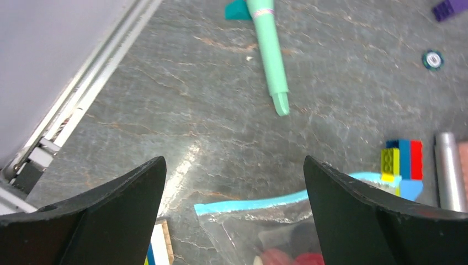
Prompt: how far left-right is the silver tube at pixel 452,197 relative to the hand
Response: Roughly 34.9 cm right.

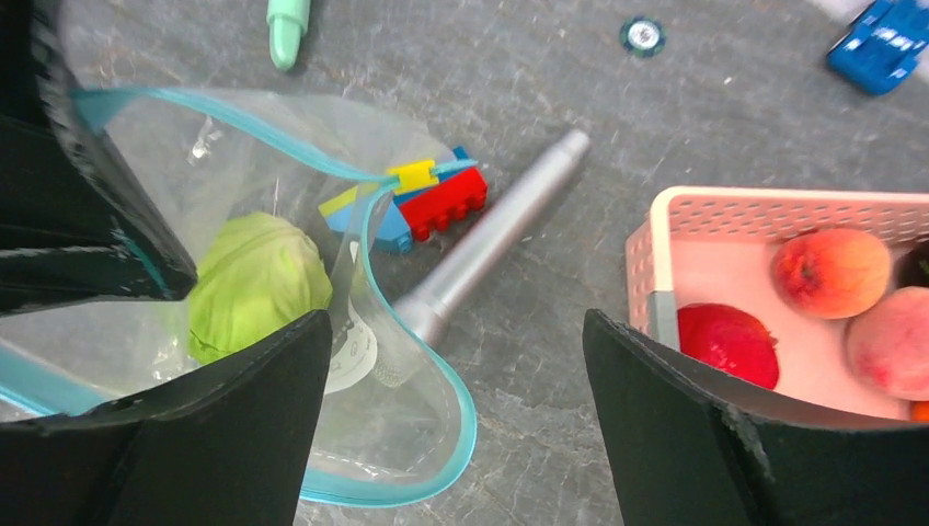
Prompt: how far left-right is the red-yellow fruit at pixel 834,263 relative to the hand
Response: Roughly 24.5 cm right.

